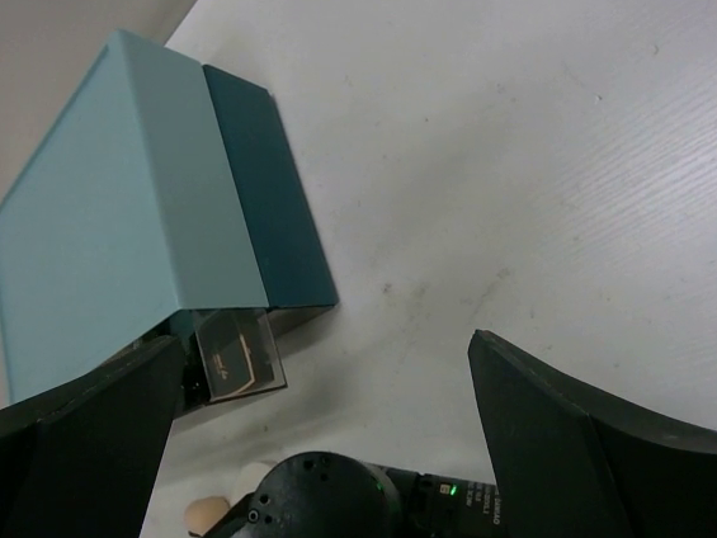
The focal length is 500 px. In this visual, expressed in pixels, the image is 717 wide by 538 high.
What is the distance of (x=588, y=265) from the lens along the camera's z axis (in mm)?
320

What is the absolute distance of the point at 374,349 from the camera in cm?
41.7

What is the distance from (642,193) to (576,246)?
0.158 ft

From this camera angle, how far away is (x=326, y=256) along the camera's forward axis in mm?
452

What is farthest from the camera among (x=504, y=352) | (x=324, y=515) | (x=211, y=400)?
(x=211, y=400)

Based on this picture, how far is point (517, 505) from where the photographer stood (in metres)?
0.111

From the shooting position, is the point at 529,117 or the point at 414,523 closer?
the point at 414,523

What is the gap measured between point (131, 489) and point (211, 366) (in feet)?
0.707

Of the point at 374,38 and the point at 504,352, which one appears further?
the point at 374,38

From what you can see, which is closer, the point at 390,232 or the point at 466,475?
the point at 466,475

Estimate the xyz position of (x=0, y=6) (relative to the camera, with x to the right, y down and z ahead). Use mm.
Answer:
(-402, -294, 550)

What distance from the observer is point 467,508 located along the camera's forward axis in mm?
236

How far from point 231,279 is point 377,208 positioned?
0.138 m

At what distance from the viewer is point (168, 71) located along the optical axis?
395 millimetres

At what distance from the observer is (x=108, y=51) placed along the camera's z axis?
38.4 cm

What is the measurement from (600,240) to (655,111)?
0.081 metres

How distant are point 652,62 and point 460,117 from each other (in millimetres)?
125

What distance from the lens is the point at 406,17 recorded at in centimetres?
41.1

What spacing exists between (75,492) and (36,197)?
47.0cm

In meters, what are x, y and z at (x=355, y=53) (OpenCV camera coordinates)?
(-0.003, -0.188, 0.441)

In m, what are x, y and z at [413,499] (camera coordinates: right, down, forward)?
(0.026, 0.112, 0.242)

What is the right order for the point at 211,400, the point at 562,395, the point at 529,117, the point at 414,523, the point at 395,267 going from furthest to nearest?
the point at 395,267
the point at 529,117
the point at 211,400
the point at 414,523
the point at 562,395

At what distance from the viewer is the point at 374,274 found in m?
0.420
